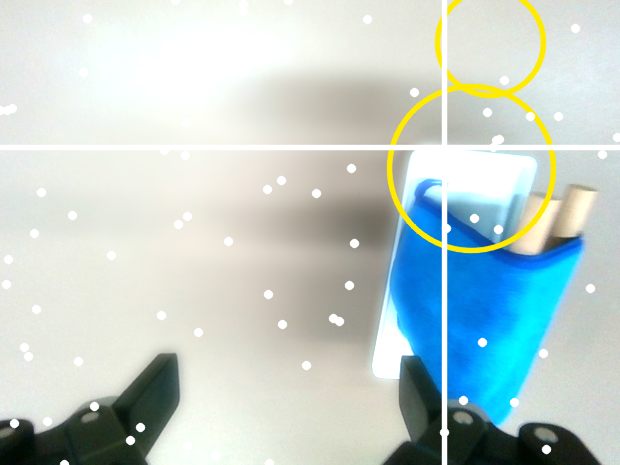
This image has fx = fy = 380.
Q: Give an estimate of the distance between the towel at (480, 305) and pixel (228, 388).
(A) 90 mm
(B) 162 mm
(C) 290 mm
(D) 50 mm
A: (C)
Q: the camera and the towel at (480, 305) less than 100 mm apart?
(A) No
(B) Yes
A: (A)
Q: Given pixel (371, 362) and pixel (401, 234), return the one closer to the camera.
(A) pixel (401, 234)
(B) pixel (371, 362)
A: (A)
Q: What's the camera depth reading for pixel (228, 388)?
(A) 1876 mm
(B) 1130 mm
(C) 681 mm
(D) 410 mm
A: (D)
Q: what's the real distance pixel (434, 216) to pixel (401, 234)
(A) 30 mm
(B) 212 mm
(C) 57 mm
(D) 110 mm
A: (C)
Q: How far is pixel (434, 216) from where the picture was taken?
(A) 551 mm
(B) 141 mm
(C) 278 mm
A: (C)
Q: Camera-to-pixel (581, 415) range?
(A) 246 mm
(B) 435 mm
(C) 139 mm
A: (B)
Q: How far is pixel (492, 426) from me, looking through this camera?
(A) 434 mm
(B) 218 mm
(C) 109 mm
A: (C)
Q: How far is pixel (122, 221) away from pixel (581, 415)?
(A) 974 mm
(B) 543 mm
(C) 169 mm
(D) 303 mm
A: (B)
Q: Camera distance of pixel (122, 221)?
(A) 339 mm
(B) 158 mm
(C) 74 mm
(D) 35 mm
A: (A)
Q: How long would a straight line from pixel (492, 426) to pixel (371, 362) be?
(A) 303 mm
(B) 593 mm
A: (A)
